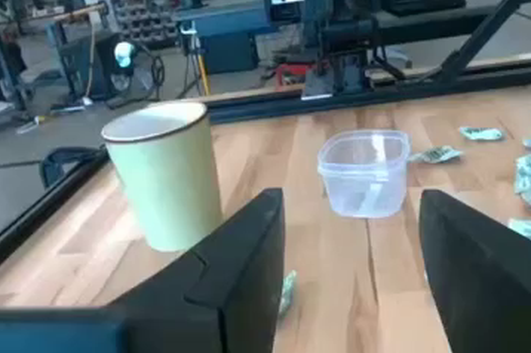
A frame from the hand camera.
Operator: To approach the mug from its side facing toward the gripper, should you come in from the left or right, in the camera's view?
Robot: right
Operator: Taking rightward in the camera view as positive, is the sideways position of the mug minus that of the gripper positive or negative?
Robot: negative
